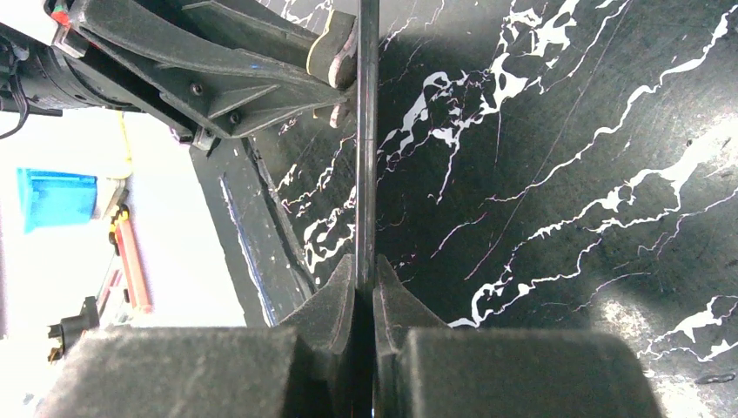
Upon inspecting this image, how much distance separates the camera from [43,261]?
1.180 m

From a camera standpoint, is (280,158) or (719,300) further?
(280,158)

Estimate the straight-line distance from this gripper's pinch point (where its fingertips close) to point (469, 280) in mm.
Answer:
129

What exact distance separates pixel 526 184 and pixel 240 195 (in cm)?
34.6

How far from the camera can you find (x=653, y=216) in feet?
0.593

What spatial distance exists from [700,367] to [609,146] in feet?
0.362

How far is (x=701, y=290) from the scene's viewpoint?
16.9 cm

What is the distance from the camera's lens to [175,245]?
2.026 feet

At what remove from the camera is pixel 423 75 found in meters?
0.270

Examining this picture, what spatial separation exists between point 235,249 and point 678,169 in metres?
0.437

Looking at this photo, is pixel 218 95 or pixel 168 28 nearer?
pixel 168 28

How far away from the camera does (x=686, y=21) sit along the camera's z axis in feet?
0.558

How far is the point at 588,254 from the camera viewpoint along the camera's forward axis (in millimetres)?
201

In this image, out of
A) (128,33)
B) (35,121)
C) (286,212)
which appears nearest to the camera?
(128,33)

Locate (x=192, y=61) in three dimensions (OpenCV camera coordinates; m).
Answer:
(-0.083, -0.071, 0.176)

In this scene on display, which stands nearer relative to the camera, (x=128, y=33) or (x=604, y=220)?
(x=128, y=33)

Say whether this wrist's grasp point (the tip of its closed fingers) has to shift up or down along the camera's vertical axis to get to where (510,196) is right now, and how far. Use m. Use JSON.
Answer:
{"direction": "up", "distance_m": 0.028}

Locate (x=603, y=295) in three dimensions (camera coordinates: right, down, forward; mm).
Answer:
(123, 43, 196)

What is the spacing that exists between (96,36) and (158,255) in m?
0.602

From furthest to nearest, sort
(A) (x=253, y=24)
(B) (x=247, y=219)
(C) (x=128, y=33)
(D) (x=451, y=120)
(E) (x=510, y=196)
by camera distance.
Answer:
1. (B) (x=247, y=219)
2. (D) (x=451, y=120)
3. (E) (x=510, y=196)
4. (A) (x=253, y=24)
5. (C) (x=128, y=33)

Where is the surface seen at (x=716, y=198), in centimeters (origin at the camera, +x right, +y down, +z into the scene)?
(15.3, -0.6, 16.5)

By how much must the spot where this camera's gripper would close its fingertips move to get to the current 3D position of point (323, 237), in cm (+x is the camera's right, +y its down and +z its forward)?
(-3.6, 0.5, 20.4)

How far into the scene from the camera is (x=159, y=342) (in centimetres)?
3.3

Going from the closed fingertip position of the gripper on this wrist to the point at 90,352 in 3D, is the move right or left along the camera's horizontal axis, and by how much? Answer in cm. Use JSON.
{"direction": "left", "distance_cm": 1.7}

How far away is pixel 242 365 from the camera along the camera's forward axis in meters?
0.032

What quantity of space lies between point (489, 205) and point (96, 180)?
33.28 inches

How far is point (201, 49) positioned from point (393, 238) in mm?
181
